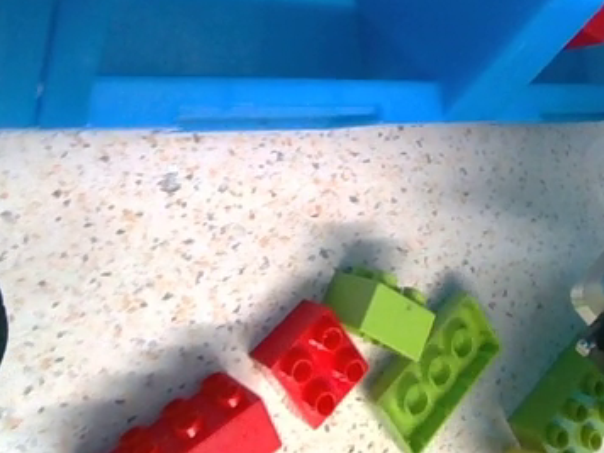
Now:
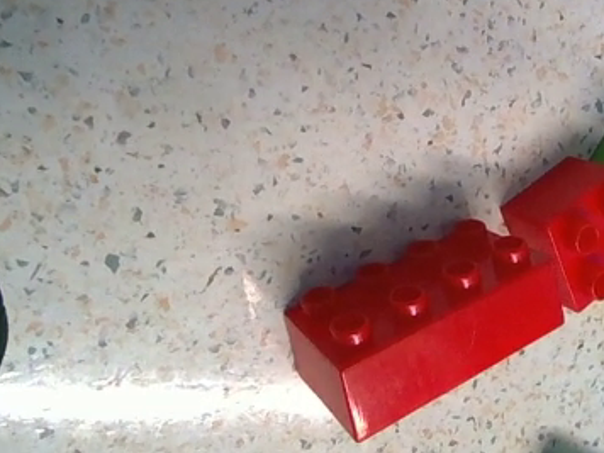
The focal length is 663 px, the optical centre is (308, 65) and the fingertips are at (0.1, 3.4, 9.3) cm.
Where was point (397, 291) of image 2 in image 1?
[139, 451]
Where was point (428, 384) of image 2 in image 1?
out of view
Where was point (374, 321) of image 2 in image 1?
out of view
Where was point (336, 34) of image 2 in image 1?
[76, 257]
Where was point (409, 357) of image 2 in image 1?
out of view
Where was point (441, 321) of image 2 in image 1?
out of view
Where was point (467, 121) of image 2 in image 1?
[204, 294]
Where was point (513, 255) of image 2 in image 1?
[230, 400]
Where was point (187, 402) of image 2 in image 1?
out of view
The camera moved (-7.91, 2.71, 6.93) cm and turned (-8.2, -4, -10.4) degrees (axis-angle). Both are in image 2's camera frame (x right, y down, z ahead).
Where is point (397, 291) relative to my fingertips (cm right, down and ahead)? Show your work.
Match in image 1: (139, 451)
Lens distortion: small
Corrected for the turn = (139, 451) rotated by (8.2, 4, 10.4) degrees = (144, 299)
Shift in x = 144 - 397 = -253 px
Pixels from centre = 144 - 308 = -164 px
Depth = (focal length * move right - pixels from centre * move ahead) / shift = (663 * (-7.91) - (-164) * 6.93) / (-253) = (-5244.33 - (-1136.52)) / (-253) = -4107.81 / (-253) = 16.2 cm
Right of the camera = (x - centre x) * depth / focal length = (397 - 308) * 16.2 / 663 = 2.2 cm
Down from the camera = (y - centre y) * depth / focal length = (291 - 65) * 16.2 / 663 = 5.5 cm
From the fingertips = (right, down, depth) - fingertips = (2.2, 5.5, 16.2) - (0.1, 3.4, 9.3) = (2.1, 2.1, 6.9) cm
Between the fingers? no
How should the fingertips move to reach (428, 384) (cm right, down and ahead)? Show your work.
Match in image 1: out of view, so can't triangulate
Estimated depth ~ 15.3 cm
Right of the camera = (x - centre x) * depth / focal length = (428 - 308) * 15.3 / 663 = 2.8 cm
Down from the camera = (y - centre y) * depth / focal length = (384 - 65) * 15.3 / 663 = 7.4 cm
From the fingertips = (right, down, depth) - fingertips = (2.8, 7.4, 15.3) - (0.1, 3.4, 9.3) = (2.7, 4.0, 6.0) cm
Between the fingers? no
